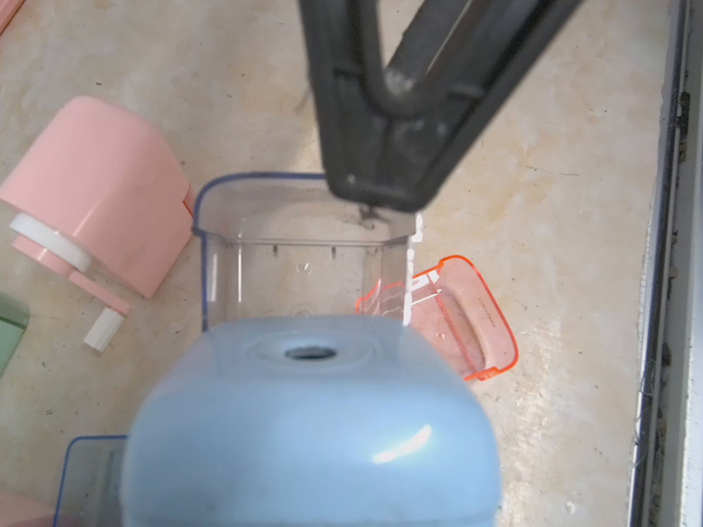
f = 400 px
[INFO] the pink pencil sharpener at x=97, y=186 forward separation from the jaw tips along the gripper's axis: 0.101 metres.
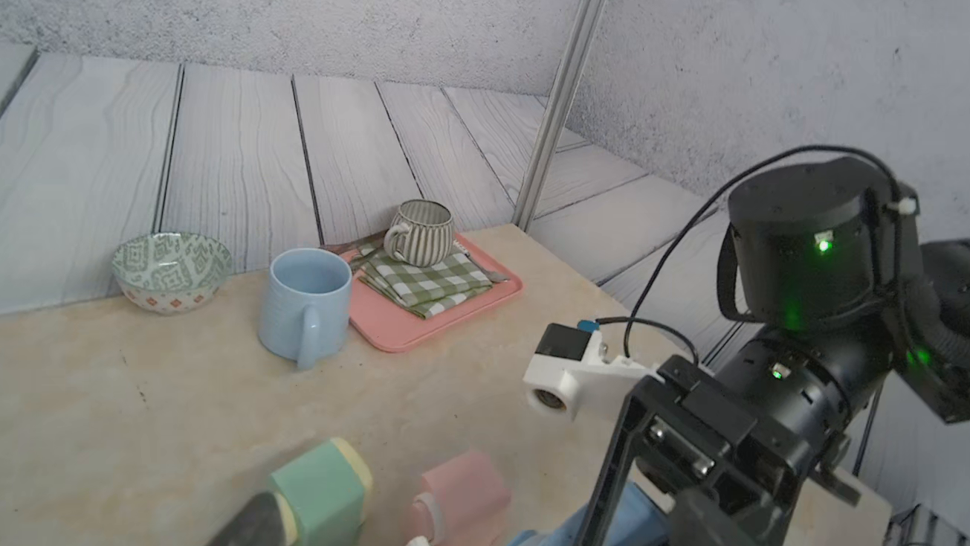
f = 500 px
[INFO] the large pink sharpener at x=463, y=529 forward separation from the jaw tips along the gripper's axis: 0.173 metres.
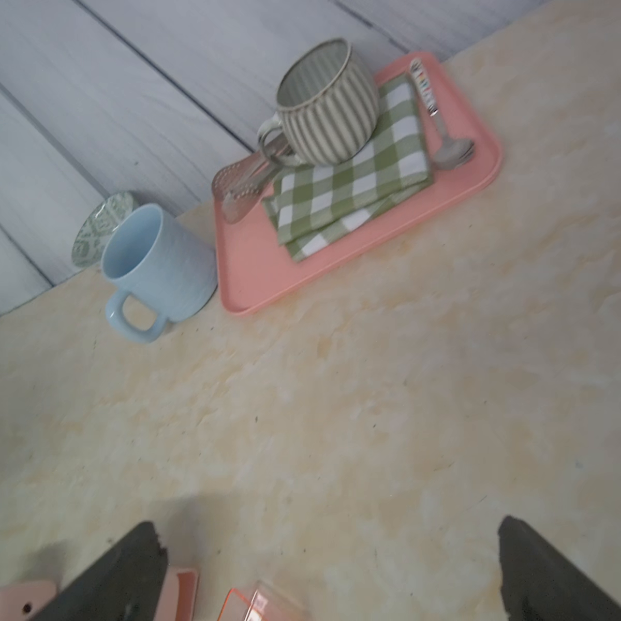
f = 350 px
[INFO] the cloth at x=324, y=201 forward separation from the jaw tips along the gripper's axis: 0.307 metres.
